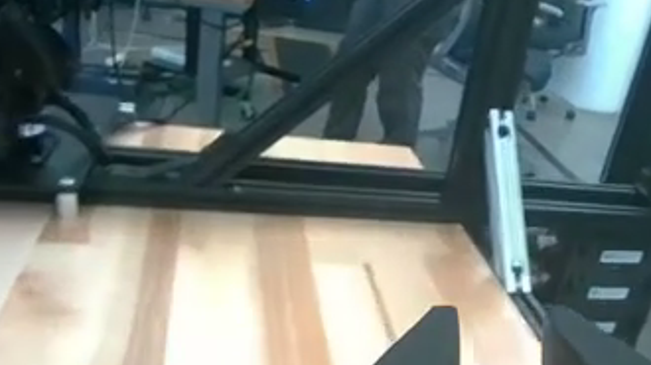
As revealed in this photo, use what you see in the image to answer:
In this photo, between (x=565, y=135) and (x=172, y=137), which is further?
(x=565, y=135)

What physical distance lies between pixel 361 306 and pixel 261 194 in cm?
14.9

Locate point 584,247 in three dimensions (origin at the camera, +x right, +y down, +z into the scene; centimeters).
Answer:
(25.1, 6.3, 58.5)

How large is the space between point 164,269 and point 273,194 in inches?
4.75

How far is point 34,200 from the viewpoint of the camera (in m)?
0.50

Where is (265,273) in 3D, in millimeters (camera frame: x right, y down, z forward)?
(-39, 63, 454)

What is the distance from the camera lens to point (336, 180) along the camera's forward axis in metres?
0.58

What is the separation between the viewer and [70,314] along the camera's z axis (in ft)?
1.28

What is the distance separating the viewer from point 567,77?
11.648ft

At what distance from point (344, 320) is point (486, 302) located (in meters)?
0.11

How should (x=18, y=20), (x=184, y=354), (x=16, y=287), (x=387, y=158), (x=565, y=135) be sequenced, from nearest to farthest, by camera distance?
1. (x=184, y=354)
2. (x=16, y=287)
3. (x=18, y=20)
4. (x=387, y=158)
5. (x=565, y=135)

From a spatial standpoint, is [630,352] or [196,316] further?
[196,316]

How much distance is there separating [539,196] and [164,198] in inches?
13.20

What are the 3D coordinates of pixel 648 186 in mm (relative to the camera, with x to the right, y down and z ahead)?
(338, 3, 625)

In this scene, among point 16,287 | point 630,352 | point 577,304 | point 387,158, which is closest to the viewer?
point 630,352

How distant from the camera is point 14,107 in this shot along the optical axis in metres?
0.50

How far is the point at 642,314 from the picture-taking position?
2.029 feet

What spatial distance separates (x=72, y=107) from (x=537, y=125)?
128.99 inches

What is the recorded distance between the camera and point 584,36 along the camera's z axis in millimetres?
3431

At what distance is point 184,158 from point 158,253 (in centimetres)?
11.0

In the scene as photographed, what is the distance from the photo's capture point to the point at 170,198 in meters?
0.52

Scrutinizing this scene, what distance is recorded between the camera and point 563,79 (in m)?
3.57

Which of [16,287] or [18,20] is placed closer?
[16,287]
